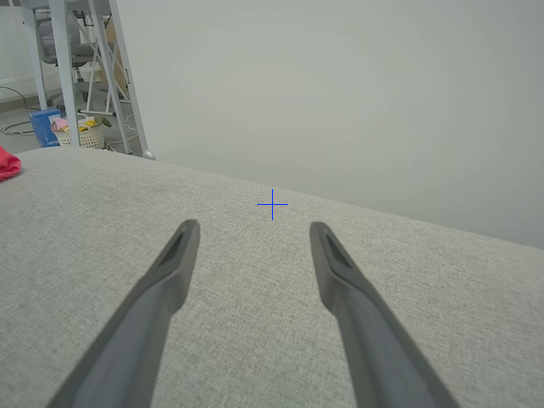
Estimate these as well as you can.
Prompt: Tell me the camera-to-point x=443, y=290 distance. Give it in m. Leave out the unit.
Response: 0.205

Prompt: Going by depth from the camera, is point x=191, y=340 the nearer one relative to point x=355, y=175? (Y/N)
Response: Y

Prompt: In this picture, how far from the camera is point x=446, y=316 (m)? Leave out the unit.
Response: 0.185

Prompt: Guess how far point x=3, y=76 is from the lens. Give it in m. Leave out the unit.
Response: 2.189

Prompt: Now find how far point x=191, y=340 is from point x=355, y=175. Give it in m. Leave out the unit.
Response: 0.429

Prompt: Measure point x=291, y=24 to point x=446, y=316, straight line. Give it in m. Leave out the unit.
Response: 0.453

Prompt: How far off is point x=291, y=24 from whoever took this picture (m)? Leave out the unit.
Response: 0.445

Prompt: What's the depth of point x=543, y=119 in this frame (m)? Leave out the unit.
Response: 0.367

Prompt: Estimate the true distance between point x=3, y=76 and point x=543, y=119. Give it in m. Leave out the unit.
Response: 3.480

